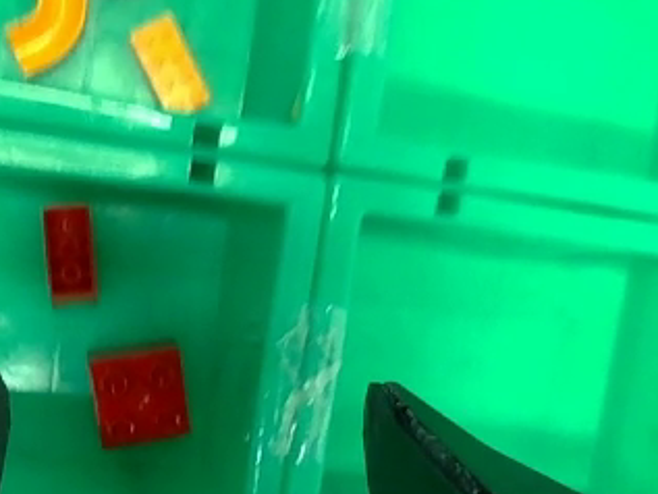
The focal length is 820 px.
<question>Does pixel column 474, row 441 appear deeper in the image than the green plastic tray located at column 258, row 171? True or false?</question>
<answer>False</answer>
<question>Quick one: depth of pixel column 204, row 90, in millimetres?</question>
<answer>Around 282 millimetres</answer>
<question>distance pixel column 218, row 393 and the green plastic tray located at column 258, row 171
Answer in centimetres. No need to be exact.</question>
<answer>Around 9 centimetres</answer>
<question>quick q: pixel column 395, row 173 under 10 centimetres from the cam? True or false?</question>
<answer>False</answer>
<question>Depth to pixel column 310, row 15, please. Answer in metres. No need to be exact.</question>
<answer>Around 0.23 metres</answer>
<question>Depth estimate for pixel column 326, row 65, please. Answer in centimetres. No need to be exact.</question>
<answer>Around 22 centimetres</answer>
